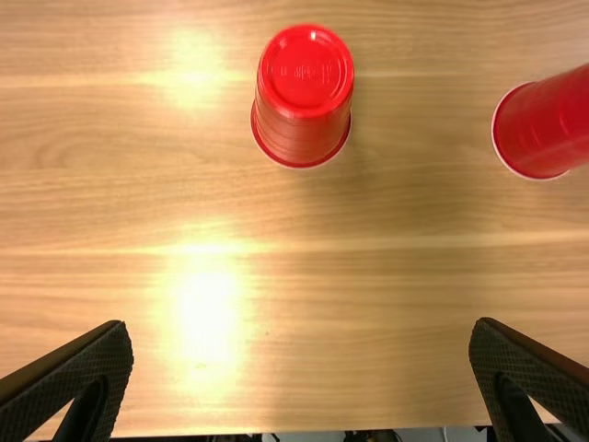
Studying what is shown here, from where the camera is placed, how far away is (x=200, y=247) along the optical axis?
1.112 ft

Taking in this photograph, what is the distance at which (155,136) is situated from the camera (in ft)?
1.10

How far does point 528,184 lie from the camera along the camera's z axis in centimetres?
34.8

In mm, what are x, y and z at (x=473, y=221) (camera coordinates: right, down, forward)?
(170, 2, 347)

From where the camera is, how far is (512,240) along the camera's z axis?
0.35m

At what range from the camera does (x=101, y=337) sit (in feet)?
0.24

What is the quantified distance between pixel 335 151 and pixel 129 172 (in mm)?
194

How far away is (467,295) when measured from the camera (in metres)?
0.35

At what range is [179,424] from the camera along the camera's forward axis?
33.9 centimetres

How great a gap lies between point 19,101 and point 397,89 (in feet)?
1.17

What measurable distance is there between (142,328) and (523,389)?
1.112 ft

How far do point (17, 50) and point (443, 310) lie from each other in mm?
471

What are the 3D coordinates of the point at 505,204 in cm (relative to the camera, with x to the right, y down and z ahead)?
(20.3, -1.4, 34.8)

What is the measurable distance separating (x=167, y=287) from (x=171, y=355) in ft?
0.21

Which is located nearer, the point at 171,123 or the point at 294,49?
the point at 294,49

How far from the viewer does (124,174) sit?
336 millimetres

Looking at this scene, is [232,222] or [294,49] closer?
[294,49]

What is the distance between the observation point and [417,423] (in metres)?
0.35

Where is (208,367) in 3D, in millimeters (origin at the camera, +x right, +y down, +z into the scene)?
(-85, 141, 340)

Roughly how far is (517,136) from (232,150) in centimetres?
26.0
